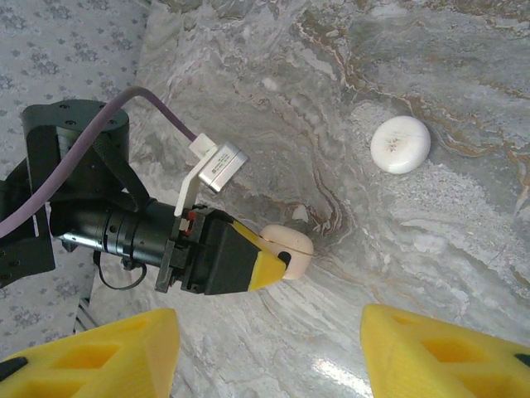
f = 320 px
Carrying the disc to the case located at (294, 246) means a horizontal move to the left in the frame.
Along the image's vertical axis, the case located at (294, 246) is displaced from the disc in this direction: down.
